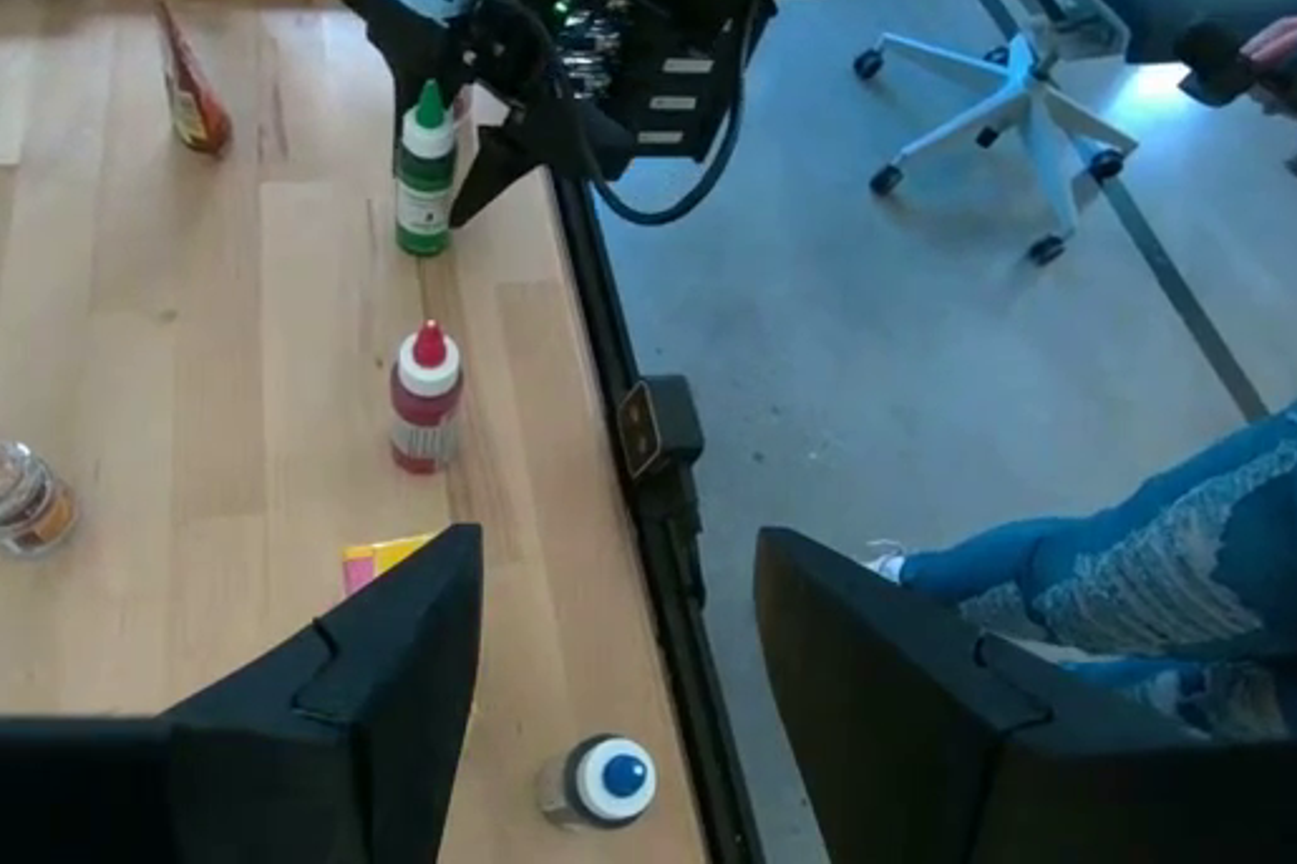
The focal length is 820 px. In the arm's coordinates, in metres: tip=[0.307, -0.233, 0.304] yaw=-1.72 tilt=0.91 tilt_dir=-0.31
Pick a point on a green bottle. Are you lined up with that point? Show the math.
Green bottle: pixel (424, 175)
Going straight down, the gripper lands at: (435, 807)
Error right in the picture ≈ -0.034 m
Error up in the picture ≈ 0.318 m
Picture right, in the arm's axes = (cos(yaw), sin(yaw)) = (cos(-1.72), sin(-1.72)) = (-0.149, -0.989)
Picture up, in the arm's axes = (-sin(yaw), cos(yaw)) = (0.989, -0.149)
Move = error right * picture right + error up * picture up = -0.034 * (-0.149, -0.989) + 0.318 * (0.989, -0.149) = (0.320, -0.014) m
Goal = tip + move = (0.307, -0.233) + (0.320, -0.014) = (0.627, -0.247) m
Length of the move = sqrt(0.320^2 + (-0.014)^2) = 0.320 m
Lined up (within 0.02 m)? 0.320 >= 0.02, so no
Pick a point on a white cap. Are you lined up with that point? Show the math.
White cap: pixel (615, 777)
Going straight down, the gripper lands at: (435, 807)
Error right in the picture ≈ 0.057 m
Error up in the picture ≈ 0.002 m
Picture right, in the arm's axes = (cos(yaw), sin(yaw)) = (cos(-1.72), sin(-1.72)) = (-0.149, -0.989)
Picture up, in the arm's axes = (-sin(yaw), cos(yaw)) = (0.989, -0.149)
Move = error right * picture right + error up * picture up = 0.057 * (-0.149, -0.989) + 0.002 * (0.989, -0.149) = (-0.007, -0.057) m
Goal = tip + move = (0.307, -0.233) + (-0.007, -0.057) = (0.300, -0.290) m
Length of the move = sqrt((-0.007)^2 + (-0.057)^2) = 0.057 m
Lined up (within 0.02 m)? 0.057 >= 0.02, so no
